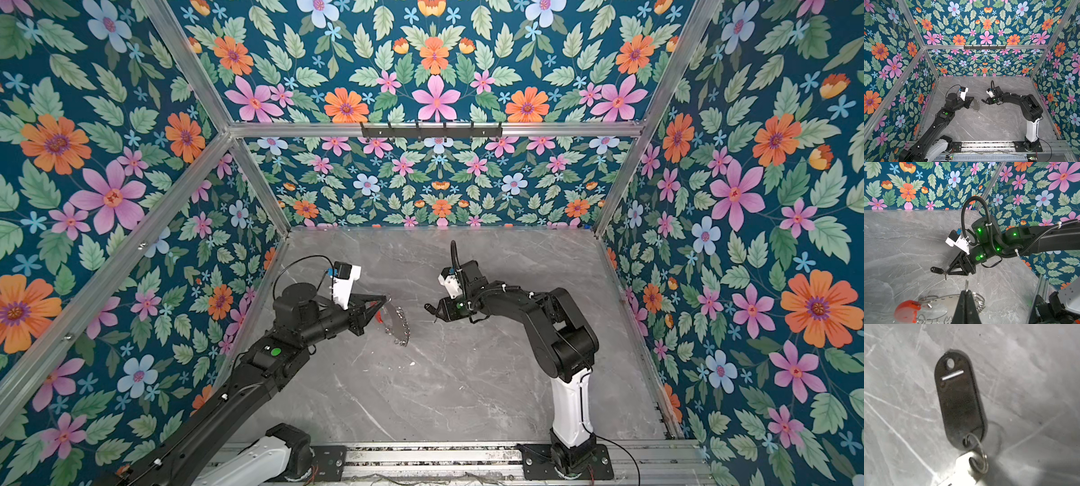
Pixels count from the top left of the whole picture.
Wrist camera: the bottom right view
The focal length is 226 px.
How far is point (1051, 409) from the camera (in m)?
0.101
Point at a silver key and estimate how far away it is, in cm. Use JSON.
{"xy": [961, 473], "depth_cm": 11.8}
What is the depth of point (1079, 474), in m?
0.095
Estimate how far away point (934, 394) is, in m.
0.128
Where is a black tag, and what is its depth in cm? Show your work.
Location: (959, 402)
Edge pixels: (939, 404), (980, 394)
Size in pixels = sqrt((980 - 939)^2 + (404 - 394)^2) = 42 px
Real size ≈ 2.3 cm
Distance from the camera = focal length * real size / size in pixels = 226 * 2.3 / 42 = 12.4 cm
